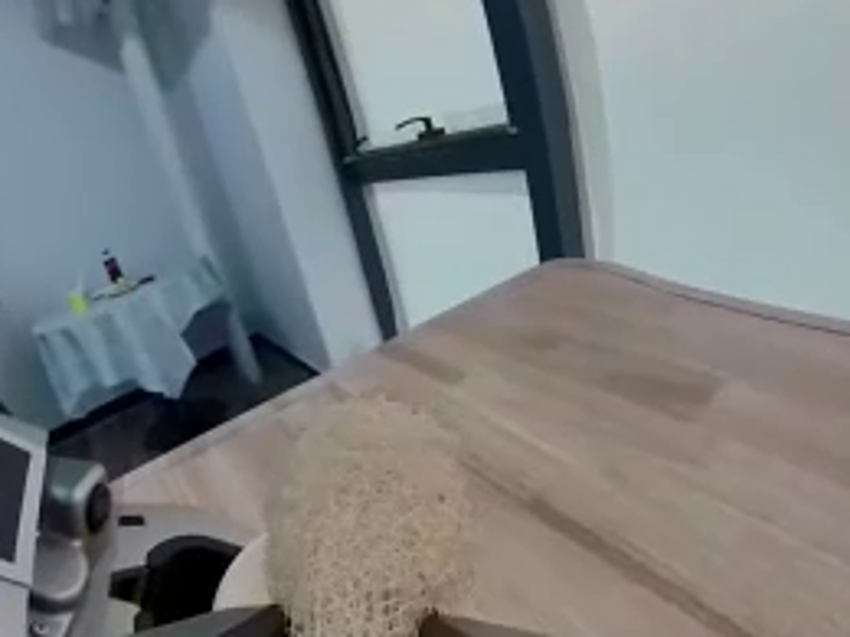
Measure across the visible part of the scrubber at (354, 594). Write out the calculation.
Physical size ≈ 4.0 cm
Edges: (272, 594), (456, 594)
Size in the image = 456 − 272 = 184 px
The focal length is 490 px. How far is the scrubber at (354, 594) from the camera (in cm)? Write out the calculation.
Distance from the camera = focal length × physical size / size in the image = 490 × 4.0 / 184 = 10.7 cm
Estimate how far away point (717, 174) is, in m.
0.719
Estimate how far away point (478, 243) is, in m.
1.314
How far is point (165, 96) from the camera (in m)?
1.872
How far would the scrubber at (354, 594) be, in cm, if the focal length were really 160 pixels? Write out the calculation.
Distance from the camera = focal length × physical size / size in the image = 160 × 4.0 / 184 = 3.5 cm
